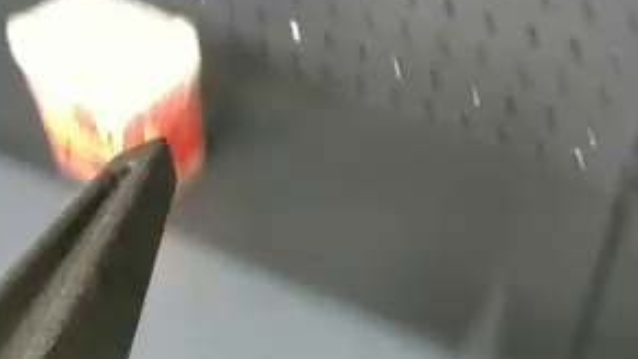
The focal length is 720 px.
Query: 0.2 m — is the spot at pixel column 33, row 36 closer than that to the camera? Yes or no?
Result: no
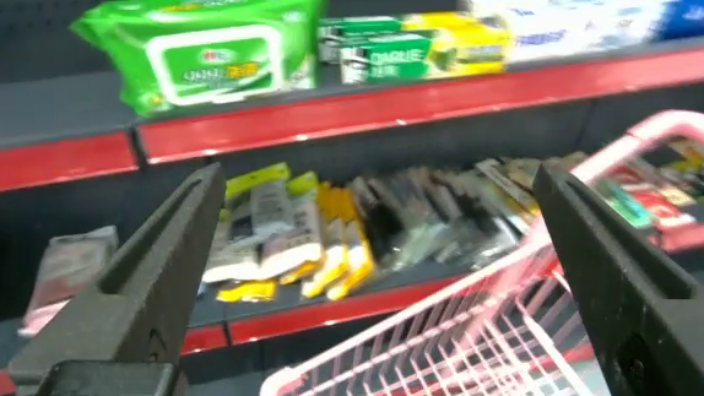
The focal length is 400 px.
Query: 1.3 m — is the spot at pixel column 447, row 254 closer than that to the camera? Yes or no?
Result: yes
